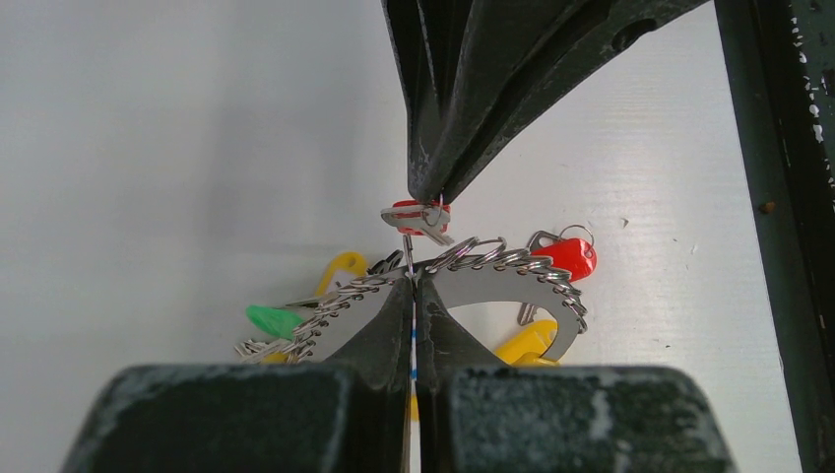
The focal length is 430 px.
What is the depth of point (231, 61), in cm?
28.0
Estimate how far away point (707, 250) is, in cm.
22.8
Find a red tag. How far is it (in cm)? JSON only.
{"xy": [572, 253], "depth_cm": 22.7}
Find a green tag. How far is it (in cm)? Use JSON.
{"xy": [277, 320], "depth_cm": 22.7}
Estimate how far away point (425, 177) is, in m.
0.131
